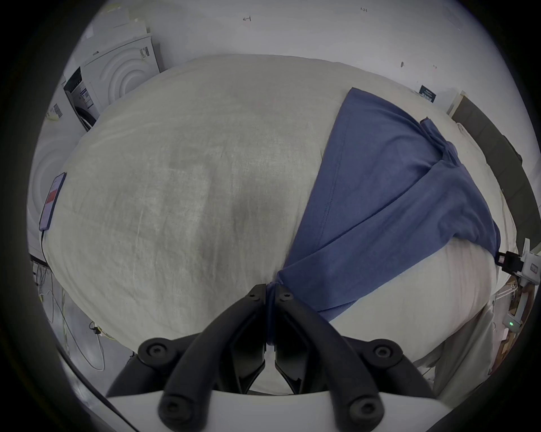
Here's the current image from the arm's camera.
(1) Find the distance between pixel (339, 349) and the camera. I need it in cm. Just the number.
Solution: 4.4
(2) between pixel (218, 126) and pixel (292, 78) which is further from camera
Solution: pixel (292, 78)
(3) Estimate depth: pixel (161, 170). I need it in cm. Just the number.
Solution: 15.5
(4) How much more depth does pixel (286, 144) have than pixel (392, 313)? I need it in cm. Just the number.
Solution: 7.5
(5) Please compute the straight-line distance between pixel (292, 78) and pixel (286, 144). I need it in cm. Just the number.
Solution: 28.2
(6) What's the camera depth reading for pixel (198, 138)? I need it in cm. Just the number.
Solution: 17.7
